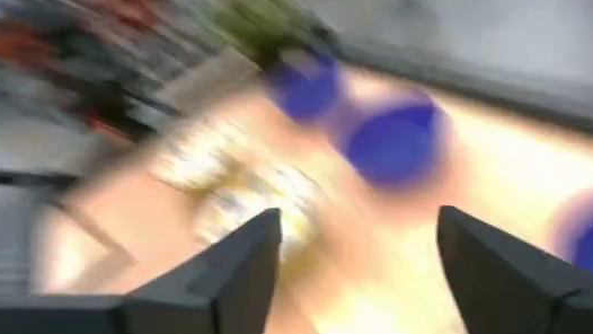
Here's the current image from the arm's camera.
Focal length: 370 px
The depth of the spot at pixel x=194, y=142 is 54.1 cm.
Along the camera's viewing axis, the spot at pixel x=369, y=266 is 32.5 cm out.
In camera coordinates, the spot at pixel x=379, y=28 has a depth of 274.0 cm.
Straight-line distance, the spot at pixel x=379, y=28 to the spot at pixel x=373, y=221: 269.8 cm.
Between the spot at pixel x=157, y=234 and the spot at pixel x=532, y=177, the distance is 44.8 cm.
